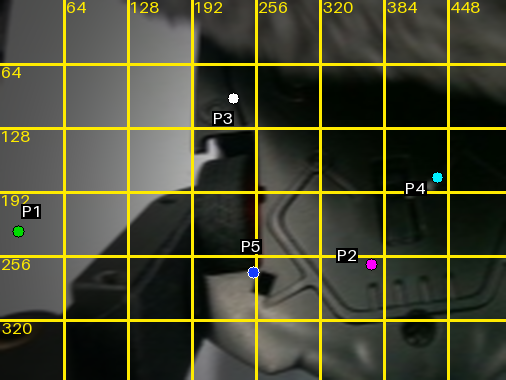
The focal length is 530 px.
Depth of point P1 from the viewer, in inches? approx. 5.5 in
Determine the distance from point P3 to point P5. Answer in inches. approx. 1.1 in
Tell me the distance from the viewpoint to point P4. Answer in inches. approx. 2.9 in
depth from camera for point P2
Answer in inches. approx. 2.9 in
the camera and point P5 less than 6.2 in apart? yep
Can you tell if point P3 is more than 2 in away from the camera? yep
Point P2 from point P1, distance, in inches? approx. 3.9 in
